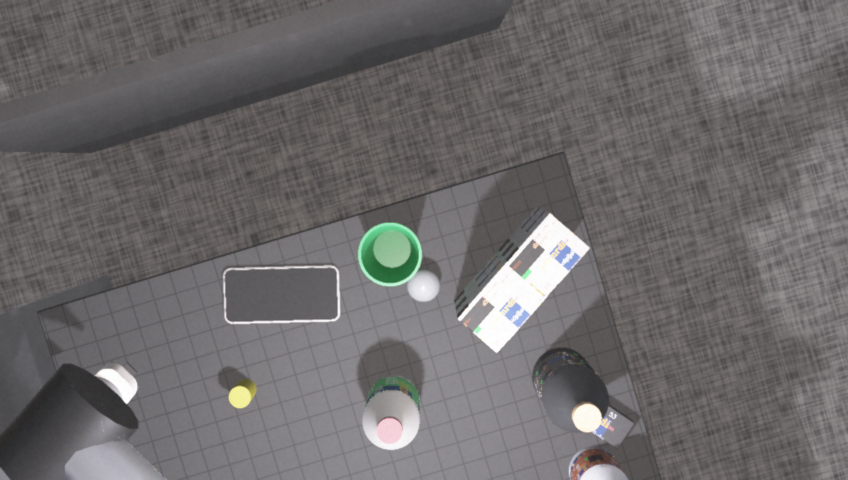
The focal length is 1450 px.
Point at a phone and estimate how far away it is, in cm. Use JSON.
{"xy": [281, 294], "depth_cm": 186.1}
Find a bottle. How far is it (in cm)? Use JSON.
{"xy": [392, 412], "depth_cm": 169.6}
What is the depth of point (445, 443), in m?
1.880
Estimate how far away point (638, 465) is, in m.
1.881
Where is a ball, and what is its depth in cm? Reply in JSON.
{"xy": [423, 285], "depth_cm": 182.5}
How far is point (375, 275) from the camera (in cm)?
177.7
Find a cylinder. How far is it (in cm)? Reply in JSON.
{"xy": [242, 393], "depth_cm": 181.3}
